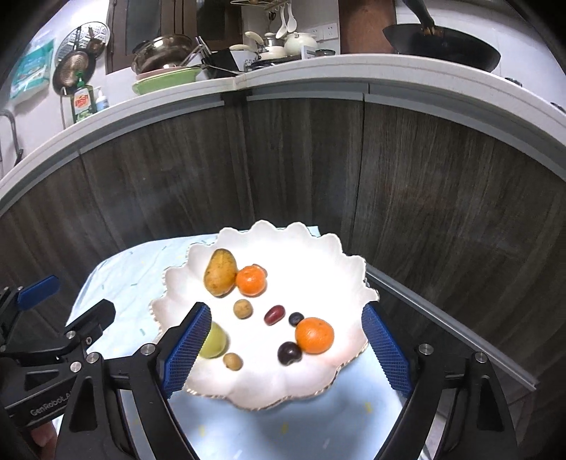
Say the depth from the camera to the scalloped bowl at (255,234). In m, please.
0.362 metres.
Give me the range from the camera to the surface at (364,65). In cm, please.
21.4 centimetres.
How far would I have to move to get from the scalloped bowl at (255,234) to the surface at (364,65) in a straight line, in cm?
31.9 centimetres.
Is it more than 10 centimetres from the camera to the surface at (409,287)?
Yes.
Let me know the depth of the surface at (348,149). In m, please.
0.340 metres.
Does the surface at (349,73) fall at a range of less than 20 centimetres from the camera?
No.
